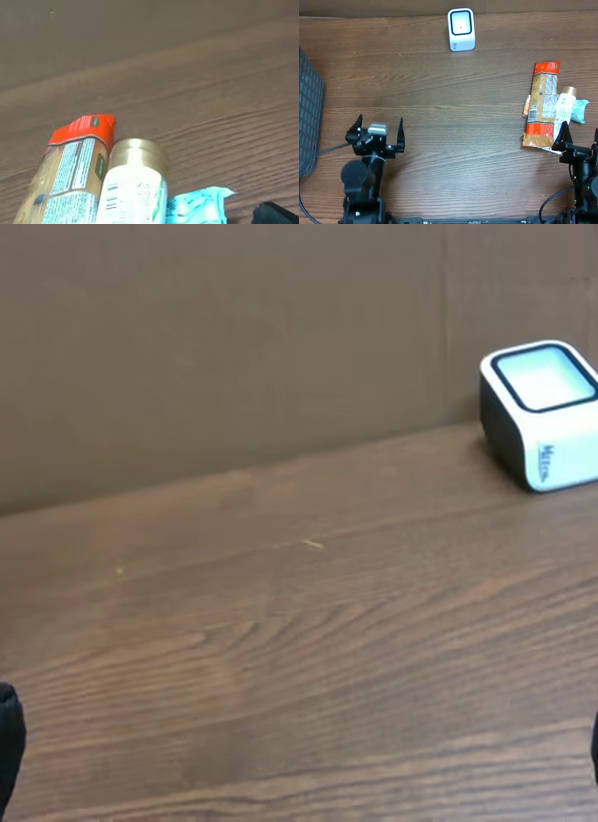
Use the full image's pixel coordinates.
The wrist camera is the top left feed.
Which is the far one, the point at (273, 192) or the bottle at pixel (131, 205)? The point at (273, 192).
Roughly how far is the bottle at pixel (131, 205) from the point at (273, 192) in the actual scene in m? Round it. Approx. 0.15 m.
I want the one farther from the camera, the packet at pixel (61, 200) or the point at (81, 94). The point at (81, 94).
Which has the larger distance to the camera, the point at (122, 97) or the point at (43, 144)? The point at (122, 97).
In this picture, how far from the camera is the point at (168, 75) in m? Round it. Approx. 0.55 m.
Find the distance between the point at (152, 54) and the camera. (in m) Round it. Approx. 0.63 m.
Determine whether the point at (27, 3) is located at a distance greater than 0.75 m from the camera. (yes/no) No.
